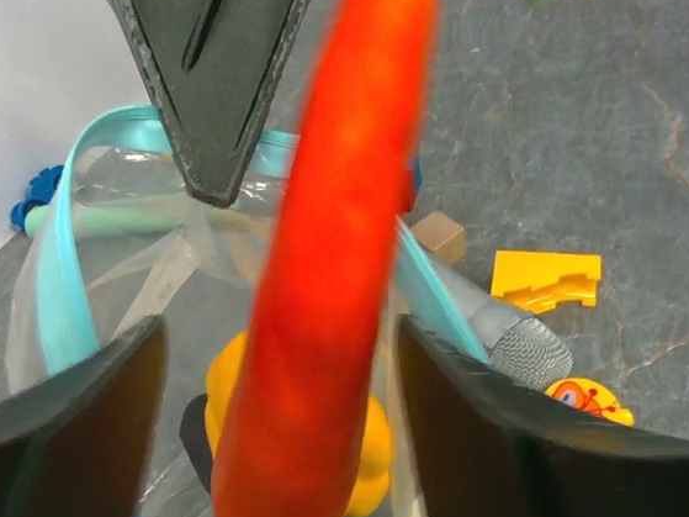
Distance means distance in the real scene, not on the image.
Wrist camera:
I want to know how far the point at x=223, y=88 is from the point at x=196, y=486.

Roughly 0.288 m.

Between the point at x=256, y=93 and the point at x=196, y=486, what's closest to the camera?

The point at x=256, y=93, I think.

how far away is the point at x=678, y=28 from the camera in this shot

0.558 m or so.

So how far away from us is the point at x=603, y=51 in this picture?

0.561 m, roughly.

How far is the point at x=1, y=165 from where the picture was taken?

Roughly 0.580 m from the viewpoint.

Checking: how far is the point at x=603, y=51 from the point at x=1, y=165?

roughly 0.664 m

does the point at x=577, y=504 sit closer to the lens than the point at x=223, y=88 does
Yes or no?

yes

